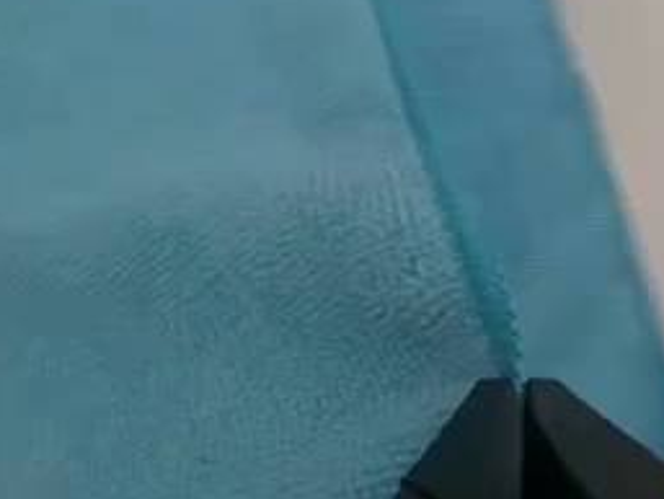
From this vantage point, how far off is the surface at column 636, row 190?
A) 14.9 centimetres B) 22.4 centimetres C) 9.9 centimetres
Answer:
B
Based on this photo, what's the distance between the surface at column 182, row 456 and the surface at column 487, row 215?
A) 2.9 centimetres B) 9.5 centimetres C) 6.4 centimetres D) 4.3 centimetres
Answer:
B
How much farther from the viewer is the surface at column 487, row 215 than the surface at column 182, row 456?
A) 2.9 centimetres B) 1.4 centimetres
Answer:
A
